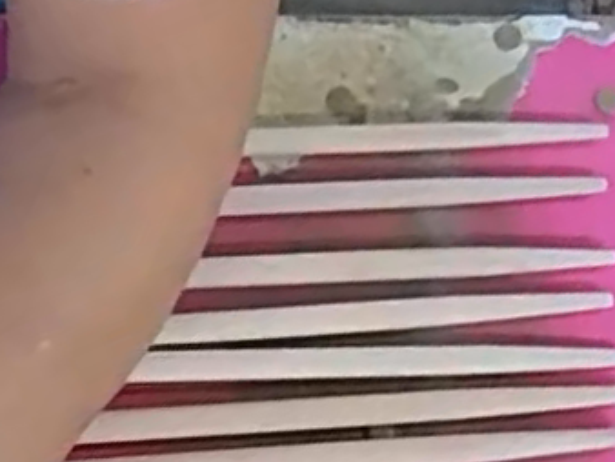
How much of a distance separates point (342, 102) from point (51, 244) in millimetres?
138

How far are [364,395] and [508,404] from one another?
0.050m

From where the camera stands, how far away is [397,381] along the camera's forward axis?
15.23 inches

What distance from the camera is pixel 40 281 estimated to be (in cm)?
32.0

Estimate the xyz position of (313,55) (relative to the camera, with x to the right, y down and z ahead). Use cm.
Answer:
(0.3, -6.7, 42.0)

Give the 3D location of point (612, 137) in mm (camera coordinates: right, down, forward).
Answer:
(114, -35, 405)

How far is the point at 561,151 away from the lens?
1.320 feet

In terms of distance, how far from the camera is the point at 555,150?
402mm

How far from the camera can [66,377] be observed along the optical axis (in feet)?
1.104

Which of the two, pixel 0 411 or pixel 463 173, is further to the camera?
pixel 463 173

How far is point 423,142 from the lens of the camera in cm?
40.6

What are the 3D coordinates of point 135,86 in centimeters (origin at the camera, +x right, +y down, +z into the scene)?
(-4.7, -4.0, 30.8)

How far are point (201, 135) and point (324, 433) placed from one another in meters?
0.117

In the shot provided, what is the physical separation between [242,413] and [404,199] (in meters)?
0.095

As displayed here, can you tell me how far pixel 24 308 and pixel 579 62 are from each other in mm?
224

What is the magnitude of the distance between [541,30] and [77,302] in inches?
8.14

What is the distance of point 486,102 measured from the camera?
41.4 cm

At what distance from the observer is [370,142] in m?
0.409

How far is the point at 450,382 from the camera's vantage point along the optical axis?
0.385 m
